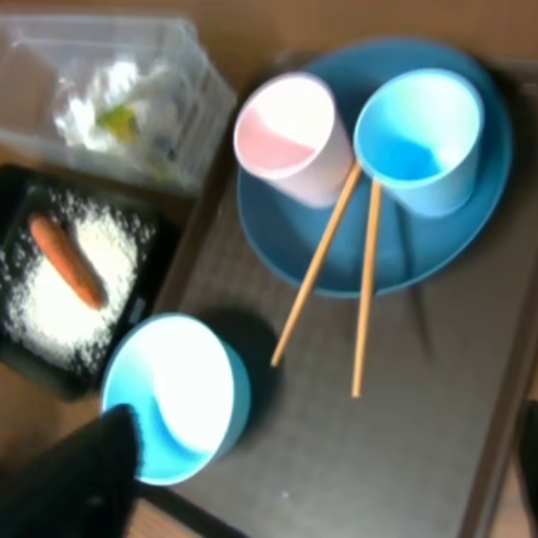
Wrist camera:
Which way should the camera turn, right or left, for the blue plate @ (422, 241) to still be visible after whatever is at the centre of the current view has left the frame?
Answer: right
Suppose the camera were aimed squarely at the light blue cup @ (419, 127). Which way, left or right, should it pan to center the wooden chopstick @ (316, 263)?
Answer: left
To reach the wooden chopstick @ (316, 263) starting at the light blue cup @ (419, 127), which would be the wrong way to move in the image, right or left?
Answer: right
